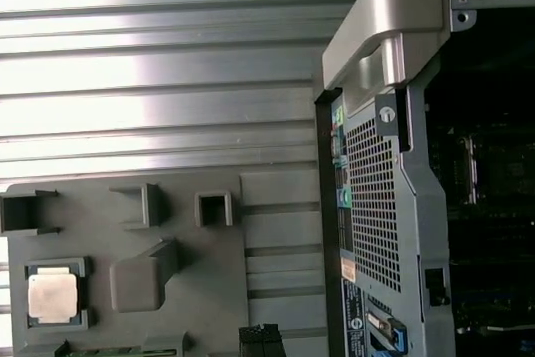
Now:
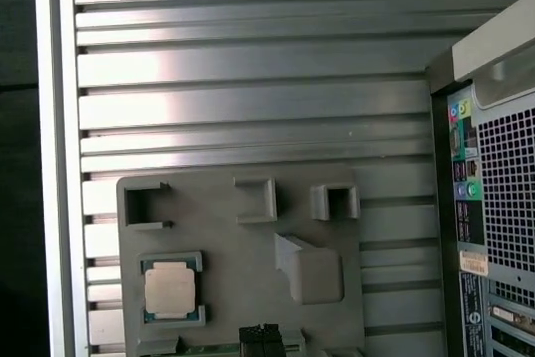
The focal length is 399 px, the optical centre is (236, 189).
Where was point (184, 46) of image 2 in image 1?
[76, 55]
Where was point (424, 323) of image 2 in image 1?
[311, 328]
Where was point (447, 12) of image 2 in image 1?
[338, 20]
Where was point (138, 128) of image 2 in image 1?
[30, 135]
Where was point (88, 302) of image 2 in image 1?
out of view
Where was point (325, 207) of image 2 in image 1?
[198, 214]
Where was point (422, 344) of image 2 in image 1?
[308, 349]
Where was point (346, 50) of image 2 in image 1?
[236, 58]
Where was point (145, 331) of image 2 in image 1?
[29, 335]
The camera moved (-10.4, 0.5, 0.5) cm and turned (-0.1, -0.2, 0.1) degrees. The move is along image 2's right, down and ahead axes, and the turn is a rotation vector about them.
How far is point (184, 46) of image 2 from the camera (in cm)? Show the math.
Match in image 1: (76, 55)
Lens distortion: small
Corrected for the turn = (76, 55) rotated by (0.1, 0.2, -0.1) degrees = (77, 55)
Shift in x = 77 - 184 = -107 px
Pixels from centre = 77 - 236 = -159 px
Depth = (focal length * move right - pixels from centre * move ahead) / shift = (399 * (-10.4) - (-159) * 0.5) / (-107) = (-4149.6 - (-79.5)) / (-107) = -4070.1 / (-107) = 38.0 cm
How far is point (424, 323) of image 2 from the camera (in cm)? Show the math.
Match in image 1: (311, 328)
Lens distortion: small
Corrected for the turn = (311, 328) rotated by (0.1, 0.2, -0.1) degrees = (313, 327)
Shift in x = 313 - 424 = -111 px
Pixels from centre = 313 - 236 = 77 px
Depth = (focal length * move right - pixels from centre * move ahead) / shift = (399 * (-10.4) - 77 * 0.5) / (-111) = (-4149.6 - 38.5) / (-111) = -4188.1 / (-111) = 37.7 cm
